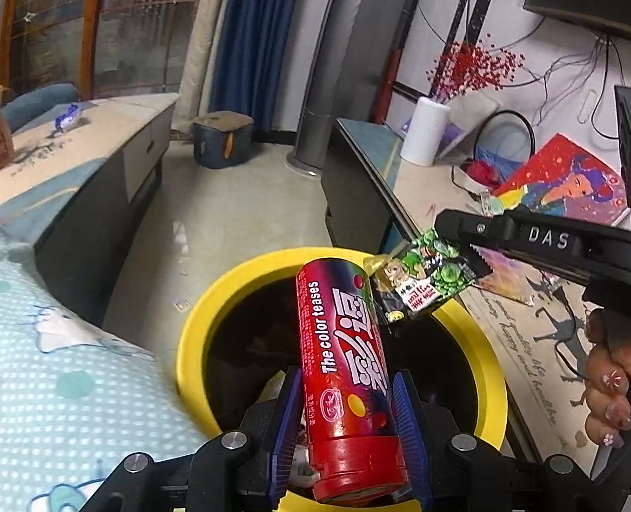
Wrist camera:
how far past the green wrapper seen at (425, 280) is the yellow bin seen at (482, 353), depth-wise
[m] Digits only. 0.067
From the camera, how far is the red tube seen at (347, 363) (m)? Digits only. 0.100
Is the camera closer to the spot at (290, 223) than to the spot at (186, 163)? Yes or no? Yes.
How far into the scene is the spot at (487, 352), counting from the camera (m)? Digits only. 0.267
